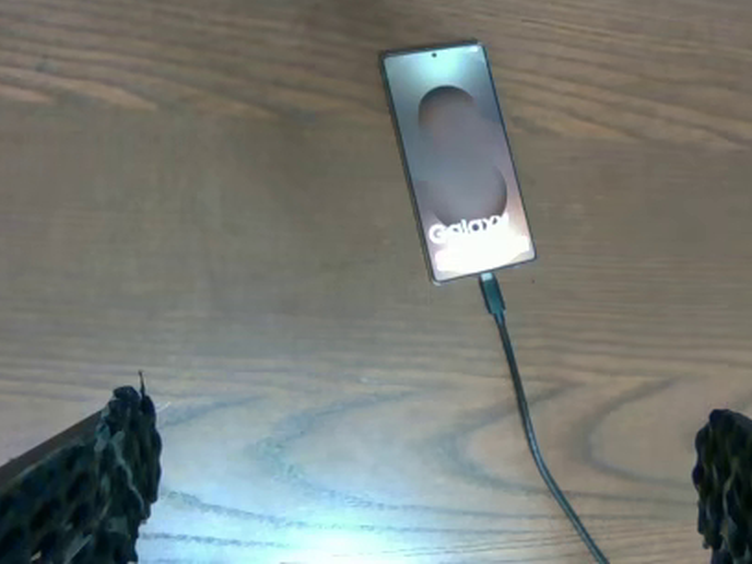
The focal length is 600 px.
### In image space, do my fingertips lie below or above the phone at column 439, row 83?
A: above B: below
B

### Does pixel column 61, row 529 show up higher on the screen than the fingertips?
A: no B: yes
A

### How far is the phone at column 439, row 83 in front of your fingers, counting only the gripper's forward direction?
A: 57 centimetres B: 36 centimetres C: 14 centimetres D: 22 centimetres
B

